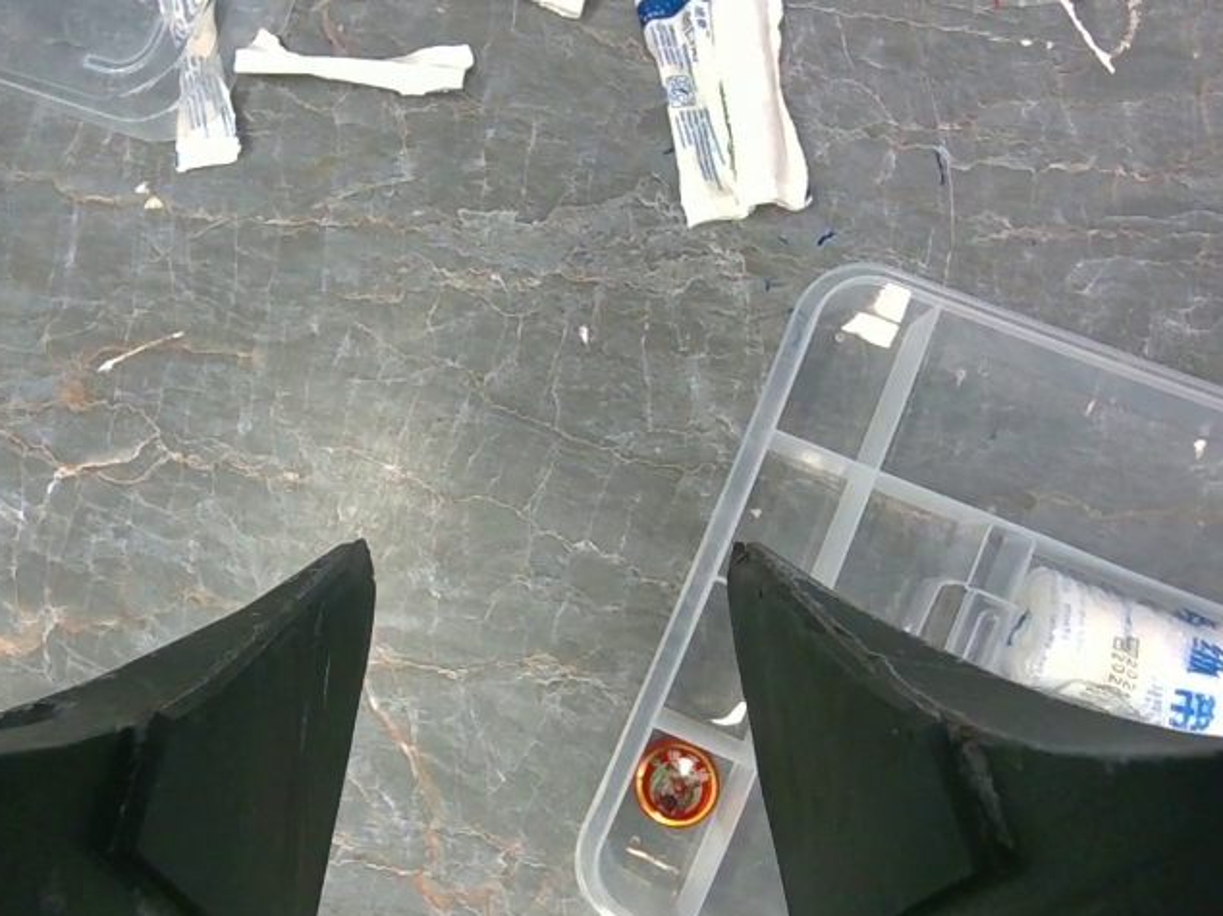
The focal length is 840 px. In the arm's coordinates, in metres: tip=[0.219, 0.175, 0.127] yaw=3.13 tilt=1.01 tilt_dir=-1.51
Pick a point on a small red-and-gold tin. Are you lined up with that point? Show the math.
Small red-and-gold tin: pixel (678, 776)
Where the gripper would land if lowered straight down: (594, 560)
Offset right in the image ≈ 0.026 m
Offset up in the image ≈ -0.065 m
Image right, in the arm's axes = (cos(yaw), sin(yaw)) = (cos(3.13), sin(3.13)) = (-1.000, 0.012)
Image up, in the arm's axes = (-sin(yaw), cos(yaw)) = (-0.012, -1.000)
Move = offset right · image right + offset up · image up = 0.026 · (-1.000, 0.012) + (-0.065) · (-0.012, -1.000) = (-0.025, 0.065) m
Target = tip + move = (0.219, 0.175) + (-0.025, 0.065) = (0.194, 0.240) m
Length of the move = √((-0.025)² + 0.065²) = 0.070 m
Lined up (within 0.02 m)? 0.070 ≥ 0.02, so no
